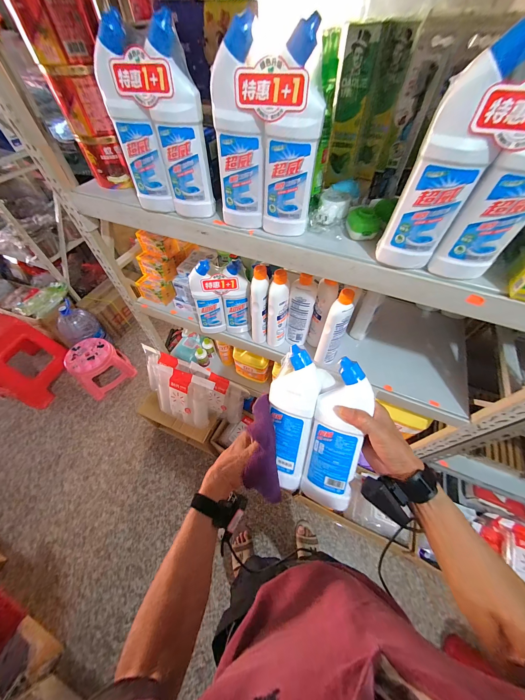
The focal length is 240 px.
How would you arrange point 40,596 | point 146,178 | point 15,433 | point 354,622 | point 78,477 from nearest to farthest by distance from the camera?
point 354,622
point 146,178
point 40,596
point 78,477
point 15,433

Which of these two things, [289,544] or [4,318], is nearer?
[289,544]

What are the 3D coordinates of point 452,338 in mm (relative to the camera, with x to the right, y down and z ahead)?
(611, -37, 780)

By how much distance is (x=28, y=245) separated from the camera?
1420mm

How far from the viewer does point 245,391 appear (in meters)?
1.088

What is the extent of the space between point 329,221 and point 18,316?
1.962 m

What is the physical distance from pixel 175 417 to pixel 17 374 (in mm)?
1241

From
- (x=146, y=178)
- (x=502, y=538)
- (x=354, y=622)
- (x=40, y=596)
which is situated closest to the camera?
(x=354, y=622)

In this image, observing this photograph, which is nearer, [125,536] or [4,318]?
[125,536]

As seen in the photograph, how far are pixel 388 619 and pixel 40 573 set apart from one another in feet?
5.245

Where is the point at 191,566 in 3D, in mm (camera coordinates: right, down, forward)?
(-99, 301, 337)

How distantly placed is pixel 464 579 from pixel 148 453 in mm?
1498

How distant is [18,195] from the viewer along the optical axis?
159.7 cm

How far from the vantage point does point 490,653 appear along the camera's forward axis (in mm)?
280

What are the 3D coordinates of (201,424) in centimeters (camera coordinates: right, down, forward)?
(-29.6, 36.4, 118.1)

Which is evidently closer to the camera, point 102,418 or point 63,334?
point 102,418

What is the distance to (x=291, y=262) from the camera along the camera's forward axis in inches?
18.81

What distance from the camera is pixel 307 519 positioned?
1244 mm

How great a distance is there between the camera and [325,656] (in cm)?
21.5

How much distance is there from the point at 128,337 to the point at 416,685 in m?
2.121

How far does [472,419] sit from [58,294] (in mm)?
2213

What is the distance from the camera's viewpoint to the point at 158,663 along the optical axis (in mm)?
274

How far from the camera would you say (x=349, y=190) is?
49.5 cm
